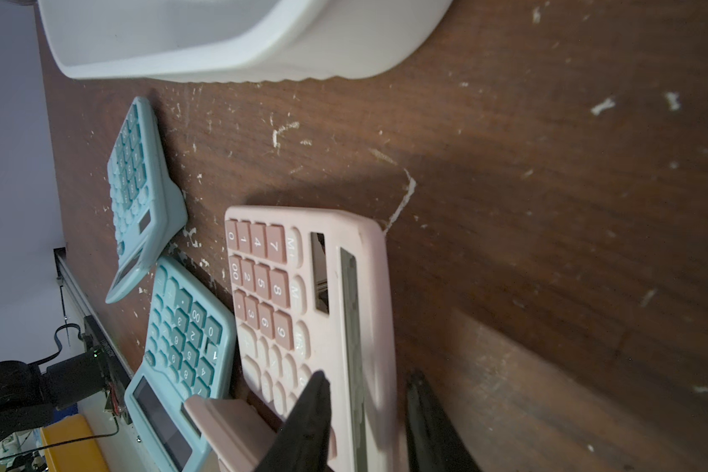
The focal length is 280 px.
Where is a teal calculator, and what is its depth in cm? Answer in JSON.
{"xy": [150, 216], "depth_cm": 22.0}
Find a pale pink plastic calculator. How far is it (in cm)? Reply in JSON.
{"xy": [308, 258], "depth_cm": 12.2}
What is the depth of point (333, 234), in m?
0.103
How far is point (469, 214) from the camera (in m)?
0.108
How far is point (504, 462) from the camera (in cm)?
11.5
